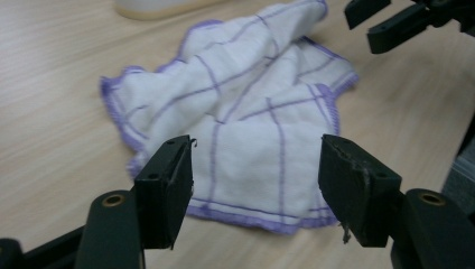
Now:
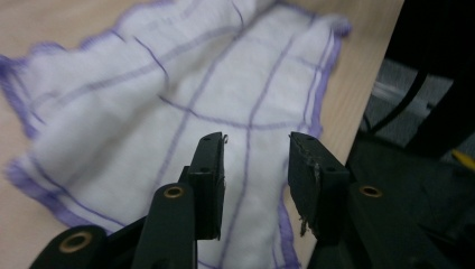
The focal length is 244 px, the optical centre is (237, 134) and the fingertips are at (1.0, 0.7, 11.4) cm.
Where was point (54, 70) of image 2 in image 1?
[142, 87]
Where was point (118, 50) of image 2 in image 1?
[186, 71]
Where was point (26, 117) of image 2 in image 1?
[123, 126]
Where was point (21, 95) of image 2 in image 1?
[118, 109]
